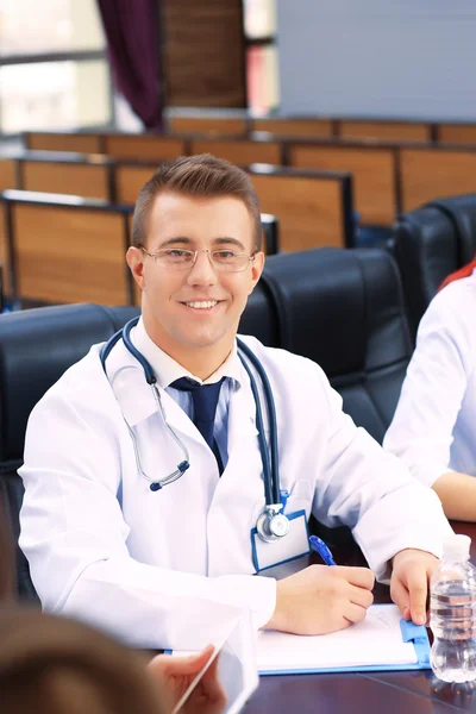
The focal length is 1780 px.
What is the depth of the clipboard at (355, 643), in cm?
196.7
